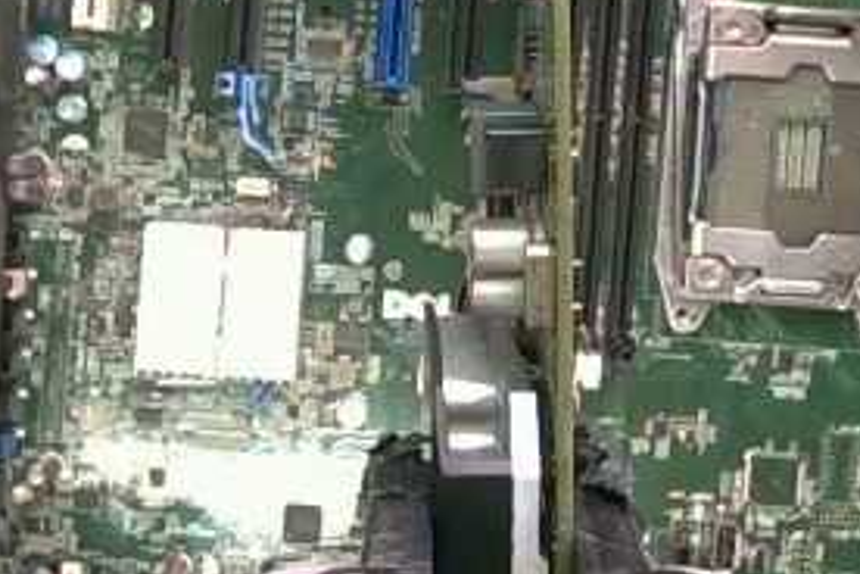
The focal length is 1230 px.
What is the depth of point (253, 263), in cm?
33.9
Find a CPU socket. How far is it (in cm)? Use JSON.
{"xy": [799, 107], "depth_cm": 34.4}
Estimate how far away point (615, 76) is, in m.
0.34
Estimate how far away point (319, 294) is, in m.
0.34
